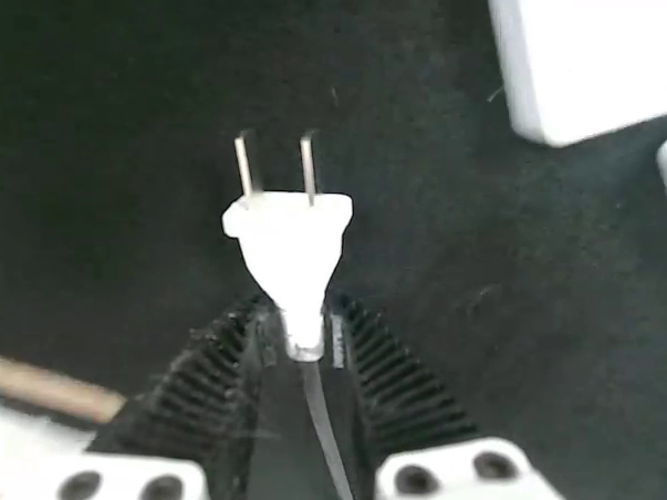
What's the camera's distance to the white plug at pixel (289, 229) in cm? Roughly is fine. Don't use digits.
ten centimetres
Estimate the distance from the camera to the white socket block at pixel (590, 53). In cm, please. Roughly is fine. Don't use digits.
ten centimetres
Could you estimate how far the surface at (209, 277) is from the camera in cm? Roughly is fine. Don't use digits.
thirteen centimetres
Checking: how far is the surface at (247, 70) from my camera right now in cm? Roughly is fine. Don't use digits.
eleven centimetres
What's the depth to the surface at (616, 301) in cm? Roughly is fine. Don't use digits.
fourteen centimetres
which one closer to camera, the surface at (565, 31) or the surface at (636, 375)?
the surface at (565, 31)
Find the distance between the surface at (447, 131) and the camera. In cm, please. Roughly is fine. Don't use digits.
twelve centimetres
